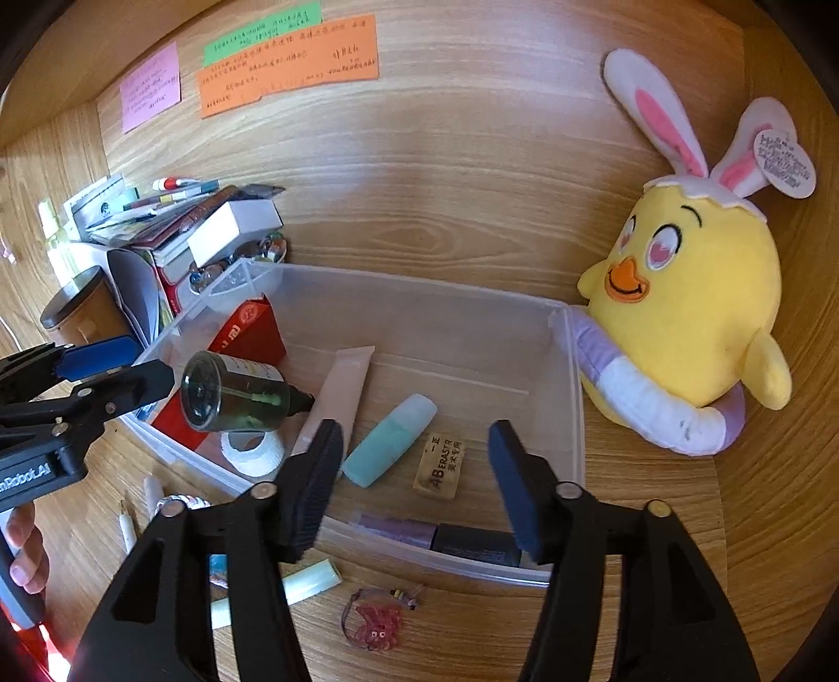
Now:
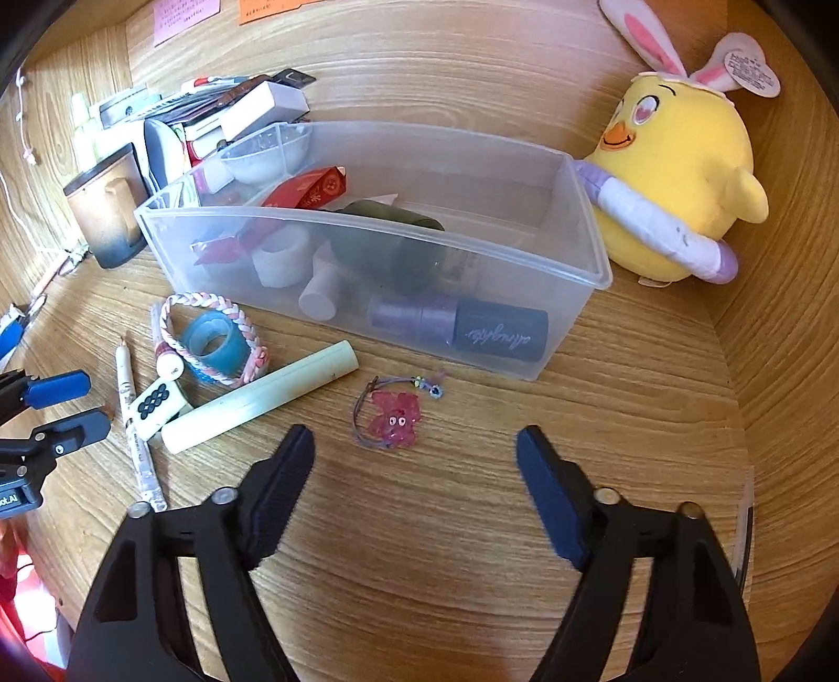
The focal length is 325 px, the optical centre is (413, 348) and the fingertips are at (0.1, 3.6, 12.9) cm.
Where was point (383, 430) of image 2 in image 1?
[367, 639]
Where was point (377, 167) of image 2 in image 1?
[352, 318]
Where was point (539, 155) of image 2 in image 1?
[532, 307]
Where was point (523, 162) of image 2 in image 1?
[513, 316]
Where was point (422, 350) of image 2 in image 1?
[401, 557]
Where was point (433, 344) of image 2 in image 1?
[412, 552]
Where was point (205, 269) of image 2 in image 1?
[184, 453]
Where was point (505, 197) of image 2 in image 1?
[494, 348]
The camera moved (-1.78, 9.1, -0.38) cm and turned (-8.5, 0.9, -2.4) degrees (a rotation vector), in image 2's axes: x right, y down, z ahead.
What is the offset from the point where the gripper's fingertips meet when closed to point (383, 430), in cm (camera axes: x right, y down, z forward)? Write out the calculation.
Same point in image 1: (367, 639)
Lens distortion: too large to triangulate
Depth ≈ 13.7 cm
Right of the camera = (x − centre x) × depth / focal length = (383 − 413) × 13.7 / 325 = -1.3 cm
Down from the camera = (y − centre y) × depth / focal length = (430 − 348) × 13.7 / 325 = 3.5 cm
From the fingertips = (right, down, depth) − fingertips = (-1.3, 3.5, 13.7) − (0.1, 3.6, 12.9) = (-1.4, -0.1, 0.8) cm
Between the fingers? maybe
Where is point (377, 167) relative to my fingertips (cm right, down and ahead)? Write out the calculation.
Same point in image 1: (352, 318)
Lens distortion: too large to triangulate
Depth ≈ 24.2 cm
Right of the camera ≈ -3.0 cm
Down from the camera ≈ -15.2 cm
From the fingertips = (right, down, depth) − fingertips = (-3.0, -15.2, 24.2) − (0.1, 3.6, 12.9) = (-3.1, -18.8, 11.3) cm
Between the fingers? no
